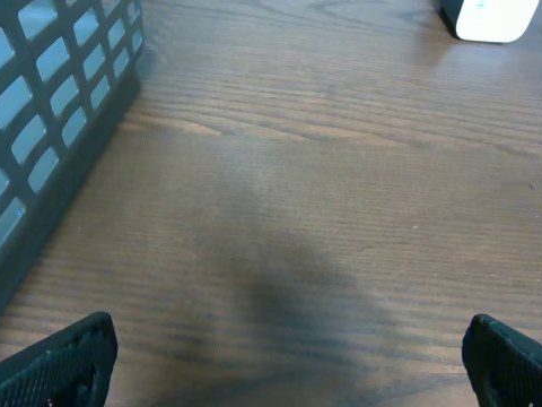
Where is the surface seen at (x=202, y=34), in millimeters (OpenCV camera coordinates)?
(-73, -181, 394)

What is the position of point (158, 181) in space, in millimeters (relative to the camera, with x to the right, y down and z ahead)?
(-81, -16, 268)

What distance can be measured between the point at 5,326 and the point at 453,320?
25.3 cm

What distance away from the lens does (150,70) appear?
1.148 feet

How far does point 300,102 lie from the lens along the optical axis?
1.093ft

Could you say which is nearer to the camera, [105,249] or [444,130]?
[105,249]

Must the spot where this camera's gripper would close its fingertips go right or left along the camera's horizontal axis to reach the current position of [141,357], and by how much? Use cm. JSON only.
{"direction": "left", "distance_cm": 7.1}

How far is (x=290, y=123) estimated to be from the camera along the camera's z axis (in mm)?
315

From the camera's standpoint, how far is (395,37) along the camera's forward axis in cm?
41.7

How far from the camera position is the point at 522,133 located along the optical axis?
0.324 metres

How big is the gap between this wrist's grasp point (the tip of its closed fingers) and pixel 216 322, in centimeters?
12.2

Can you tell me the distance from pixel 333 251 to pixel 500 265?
0.376 feet

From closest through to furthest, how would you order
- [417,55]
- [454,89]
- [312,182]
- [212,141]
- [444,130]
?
[312,182]
[212,141]
[444,130]
[454,89]
[417,55]

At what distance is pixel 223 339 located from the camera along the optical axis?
0.202m

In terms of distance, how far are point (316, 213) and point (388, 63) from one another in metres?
0.219

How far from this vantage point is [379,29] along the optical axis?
42.6 centimetres

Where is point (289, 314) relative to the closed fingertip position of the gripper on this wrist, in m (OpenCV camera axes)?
(0.008, 0.031, 0.117)

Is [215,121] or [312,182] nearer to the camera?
[312,182]

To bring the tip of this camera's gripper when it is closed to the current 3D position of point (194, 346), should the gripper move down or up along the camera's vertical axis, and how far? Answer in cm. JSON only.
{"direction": "down", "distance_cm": 4.3}

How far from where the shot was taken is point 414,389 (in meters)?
0.190

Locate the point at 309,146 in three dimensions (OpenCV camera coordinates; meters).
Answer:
(0.032, -0.046, 0.298)

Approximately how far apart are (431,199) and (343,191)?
0.067 metres

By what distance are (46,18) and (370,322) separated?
9.14 inches

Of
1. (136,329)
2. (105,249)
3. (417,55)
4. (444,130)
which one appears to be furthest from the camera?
(417,55)

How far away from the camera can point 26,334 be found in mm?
199

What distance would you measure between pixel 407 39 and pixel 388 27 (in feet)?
0.097

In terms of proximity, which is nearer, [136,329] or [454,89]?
[136,329]
